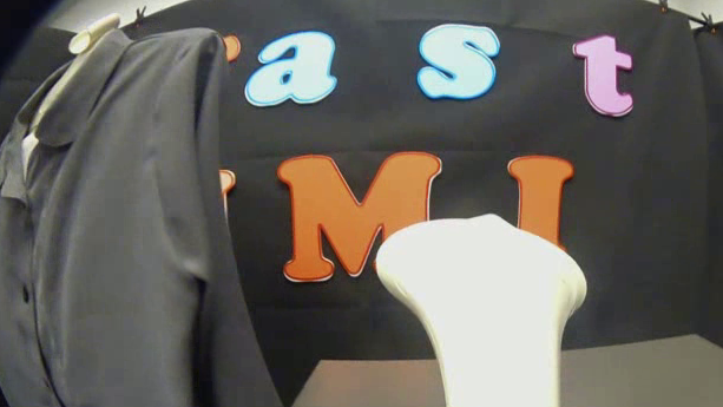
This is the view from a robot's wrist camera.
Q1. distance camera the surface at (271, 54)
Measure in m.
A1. About 1.002m.

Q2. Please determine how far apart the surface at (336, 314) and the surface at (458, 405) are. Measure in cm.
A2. Roughly 90.7cm in a straight line.

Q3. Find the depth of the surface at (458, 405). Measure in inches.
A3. Looks like 4.0in.

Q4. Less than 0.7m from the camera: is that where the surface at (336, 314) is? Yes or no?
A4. no

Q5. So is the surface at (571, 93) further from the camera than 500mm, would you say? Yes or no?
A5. yes

